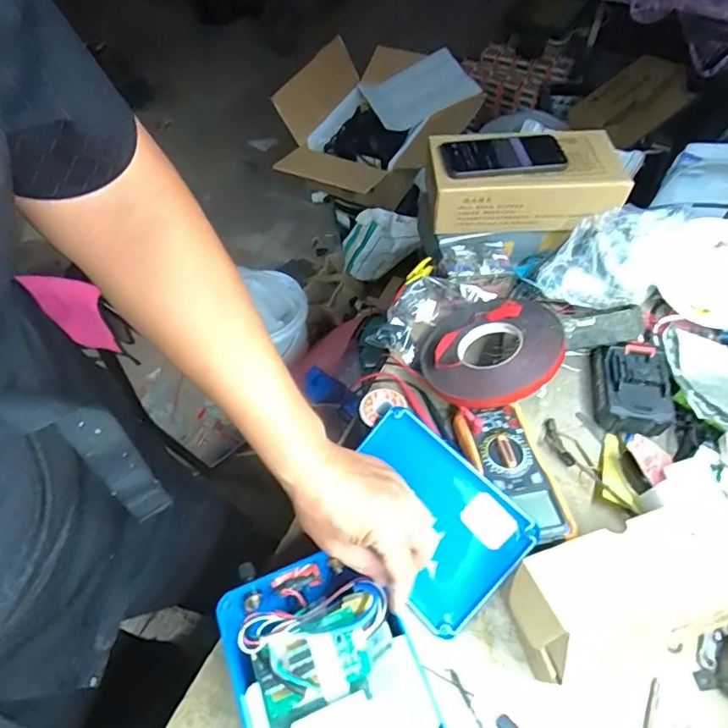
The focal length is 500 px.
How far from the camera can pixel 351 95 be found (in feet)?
5.02

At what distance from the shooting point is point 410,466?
0.54m

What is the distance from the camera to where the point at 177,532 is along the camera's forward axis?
62.4 centimetres

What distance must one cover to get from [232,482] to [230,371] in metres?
1.02

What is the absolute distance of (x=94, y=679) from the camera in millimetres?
444

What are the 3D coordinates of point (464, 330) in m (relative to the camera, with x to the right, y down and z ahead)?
(0.127, -0.042, 0.629)

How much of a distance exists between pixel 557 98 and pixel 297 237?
100.4 centimetres

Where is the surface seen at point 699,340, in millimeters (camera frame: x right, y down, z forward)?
(414, -29, 613)

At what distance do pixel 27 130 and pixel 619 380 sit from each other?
0.59m

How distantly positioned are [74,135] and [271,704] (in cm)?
43.0

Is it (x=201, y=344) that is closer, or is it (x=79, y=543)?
(x=201, y=344)

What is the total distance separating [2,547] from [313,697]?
26.6cm

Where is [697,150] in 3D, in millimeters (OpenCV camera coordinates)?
(660, -423, 982)

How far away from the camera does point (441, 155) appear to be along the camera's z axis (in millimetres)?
684

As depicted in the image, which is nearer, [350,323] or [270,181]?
[350,323]

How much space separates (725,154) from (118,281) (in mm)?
1120

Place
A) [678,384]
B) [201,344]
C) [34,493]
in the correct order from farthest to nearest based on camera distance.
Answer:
1. [678,384]
2. [201,344]
3. [34,493]

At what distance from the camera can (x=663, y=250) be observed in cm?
64.1

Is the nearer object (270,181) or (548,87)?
(548,87)

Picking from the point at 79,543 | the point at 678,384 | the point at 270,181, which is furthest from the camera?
the point at 270,181

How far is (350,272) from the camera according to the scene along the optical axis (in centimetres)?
153.2

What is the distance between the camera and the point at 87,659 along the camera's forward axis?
435 mm

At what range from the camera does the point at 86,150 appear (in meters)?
0.26
